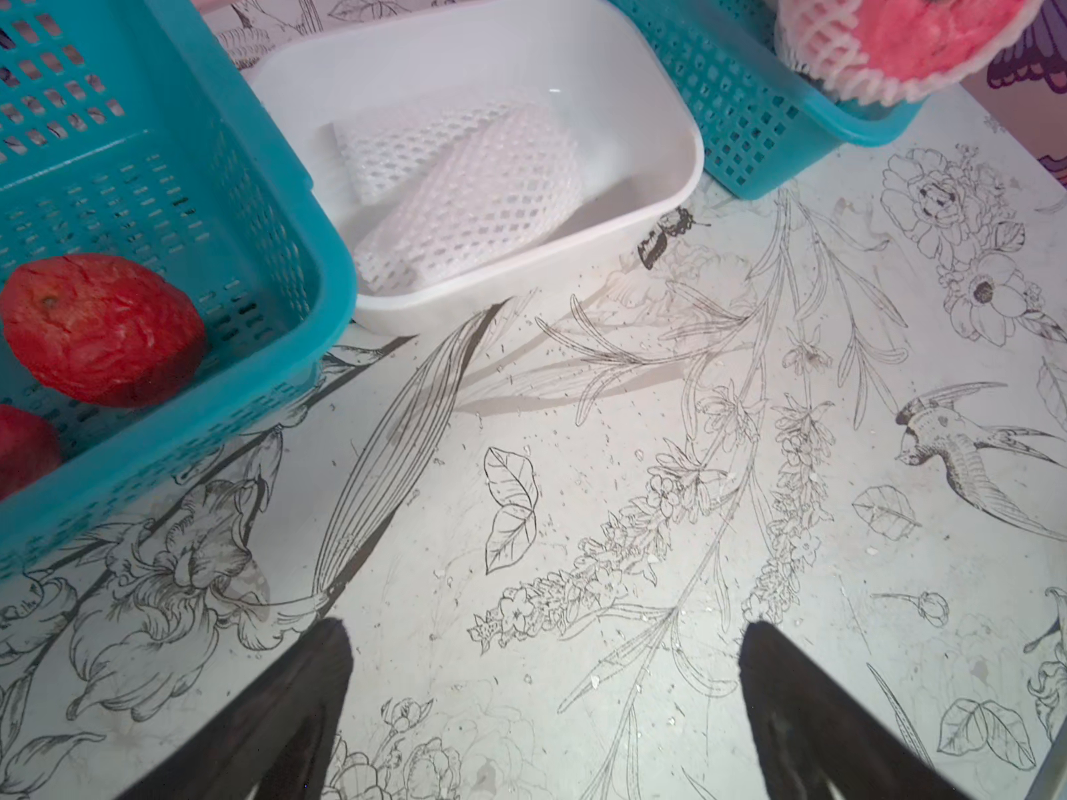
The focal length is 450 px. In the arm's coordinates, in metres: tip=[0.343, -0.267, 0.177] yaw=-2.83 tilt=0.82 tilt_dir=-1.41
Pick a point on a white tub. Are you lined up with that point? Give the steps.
White tub: at (688, 159)
Spot straight below the gripper: (501, 593)
Gap right in the picture ≈ 0.103 m
Gap up in the picture ≈ 0.234 m
Picture right, in the arm's axes = (cos(yaw), sin(yaw)) = (cos(-2.83), sin(-2.83)) = (-0.952, -0.307)
Picture up, in the arm's axes = (-sin(yaw), cos(yaw)) = (0.307, -0.952)
Move = gap right * picture right + gap up * picture up = 0.103 * (-0.952, -0.307) + 0.234 * (0.307, -0.952) = (-0.026, -0.254) m
Target = tip + move = (0.343, -0.267) + (-0.026, -0.254) = (0.317, -0.521) m
Length of the move = sqrt((-0.026)^2 + (-0.254)^2) = 0.255 m
Lined up (within 0.02 m)? 0.255 >= 0.02, so no
